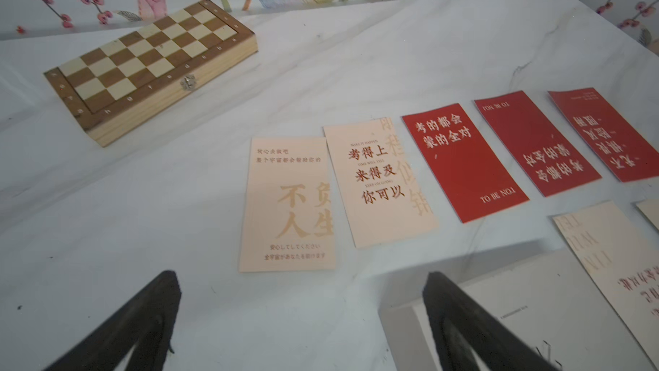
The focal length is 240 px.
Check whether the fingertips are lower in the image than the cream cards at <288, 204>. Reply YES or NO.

YES

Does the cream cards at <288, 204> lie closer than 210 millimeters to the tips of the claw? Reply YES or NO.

YES

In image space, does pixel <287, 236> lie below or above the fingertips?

above

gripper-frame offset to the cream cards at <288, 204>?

left 23 millimeters, down 80 millimeters, forward 148 millimeters

